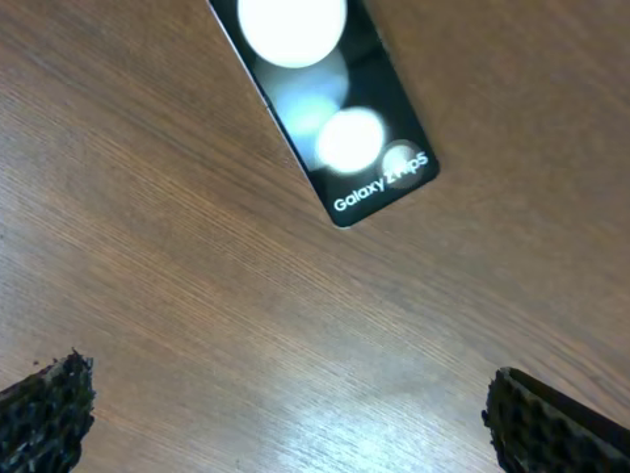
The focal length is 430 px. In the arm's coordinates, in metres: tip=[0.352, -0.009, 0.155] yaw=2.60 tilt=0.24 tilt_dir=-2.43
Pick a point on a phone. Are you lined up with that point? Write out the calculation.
Phone: pixel (307, 44)
Spot straight below the gripper: (276, 230)
Gap right in the image ≈ 0.016 m
Gap up in the image ≈ 0.103 m
Image right, in the arm's axes = (cos(yaw), sin(yaw)) = (cos(2.60), sin(2.60)) = (-0.857, 0.516)
Image up, in the arm's axes = (-sin(yaw), cos(yaw)) = (-0.516, -0.857)
Move = gap right × image right + gap up × image up = 0.016 × (-0.857, 0.516) + 0.103 × (-0.516, -0.857) = (-0.067, -0.080) m
New position = tip + move = (0.352, -0.009) + (-0.067, -0.080) = (0.285, -0.089) m
Distance to move = √((-0.067)² + (-0.080)²) = 0.104 m
Lined up (within 0.02 m)? 0.104 ≥ 0.02, so no
